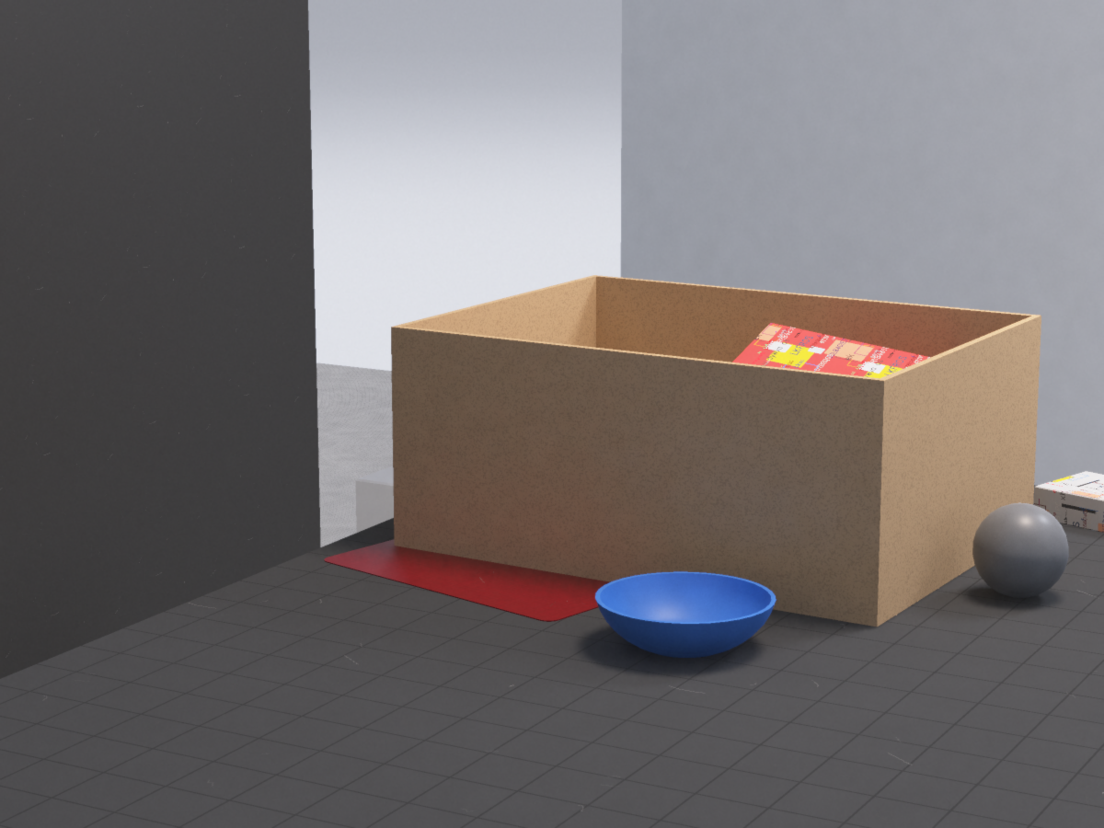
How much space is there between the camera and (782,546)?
1.595 m

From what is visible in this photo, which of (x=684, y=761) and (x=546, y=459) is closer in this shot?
(x=684, y=761)

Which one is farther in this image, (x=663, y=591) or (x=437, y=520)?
(x=437, y=520)

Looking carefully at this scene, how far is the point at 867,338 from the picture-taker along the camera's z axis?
1.856m

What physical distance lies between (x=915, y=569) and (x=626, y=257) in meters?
5.509

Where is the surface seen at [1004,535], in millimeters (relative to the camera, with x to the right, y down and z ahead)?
(314, 85, 1608)

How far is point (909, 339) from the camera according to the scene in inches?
72.34

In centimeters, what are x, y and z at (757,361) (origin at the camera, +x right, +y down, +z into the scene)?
(15.7, -4.0, 176.3)

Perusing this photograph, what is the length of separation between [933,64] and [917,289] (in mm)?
570

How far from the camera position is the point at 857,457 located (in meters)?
1.552

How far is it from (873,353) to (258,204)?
703 mm

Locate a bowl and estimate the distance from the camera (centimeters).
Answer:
[685, 605], 157.2 centimeters

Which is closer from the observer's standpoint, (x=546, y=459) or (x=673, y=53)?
(x=546, y=459)

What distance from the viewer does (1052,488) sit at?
1842mm

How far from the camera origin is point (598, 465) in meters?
1.662

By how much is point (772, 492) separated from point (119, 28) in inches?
30.35

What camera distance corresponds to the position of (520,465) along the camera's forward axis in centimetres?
169.8

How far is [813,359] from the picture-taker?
1.760 meters
